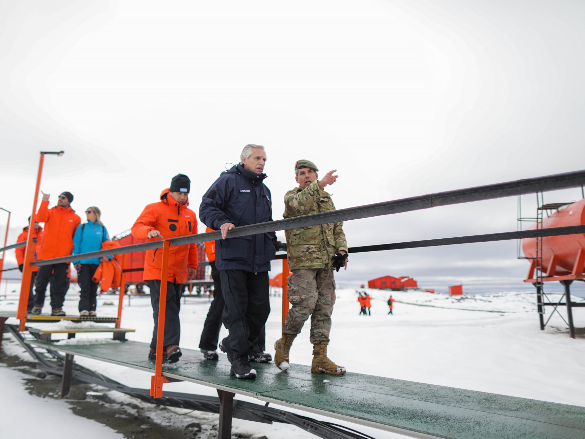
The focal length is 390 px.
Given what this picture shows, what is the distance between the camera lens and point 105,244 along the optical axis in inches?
225

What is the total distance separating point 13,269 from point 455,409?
753 cm

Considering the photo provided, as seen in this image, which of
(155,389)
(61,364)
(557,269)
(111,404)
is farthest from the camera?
(557,269)

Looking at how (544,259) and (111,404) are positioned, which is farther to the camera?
(544,259)

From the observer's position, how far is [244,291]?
8.53 feet

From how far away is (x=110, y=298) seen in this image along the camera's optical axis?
72.5 feet

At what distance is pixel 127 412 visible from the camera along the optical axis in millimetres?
3713

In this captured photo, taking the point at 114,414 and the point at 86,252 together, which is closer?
the point at 114,414

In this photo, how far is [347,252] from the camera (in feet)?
9.58

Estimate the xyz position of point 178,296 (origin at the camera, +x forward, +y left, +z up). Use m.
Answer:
(3.31, 0.96, -0.65)

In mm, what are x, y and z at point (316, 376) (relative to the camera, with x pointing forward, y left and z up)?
(2551, -156, -1016)

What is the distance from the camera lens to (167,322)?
9.99 ft

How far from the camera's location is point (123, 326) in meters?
8.63

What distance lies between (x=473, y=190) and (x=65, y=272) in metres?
5.81

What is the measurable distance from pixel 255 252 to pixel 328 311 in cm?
67

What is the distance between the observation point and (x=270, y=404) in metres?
3.58

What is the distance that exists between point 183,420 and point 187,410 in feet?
1.28

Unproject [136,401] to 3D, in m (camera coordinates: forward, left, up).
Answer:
(4.09, 1.63, -1.90)

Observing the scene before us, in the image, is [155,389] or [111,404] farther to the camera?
[111,404]

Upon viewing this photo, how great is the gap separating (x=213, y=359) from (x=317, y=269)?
125 cm

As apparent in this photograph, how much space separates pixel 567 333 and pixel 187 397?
26.5 feet

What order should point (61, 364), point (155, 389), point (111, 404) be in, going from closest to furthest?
point (155, 389)
point (111, 404)
point (61, 364)

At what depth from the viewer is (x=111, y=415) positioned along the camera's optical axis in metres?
3.60
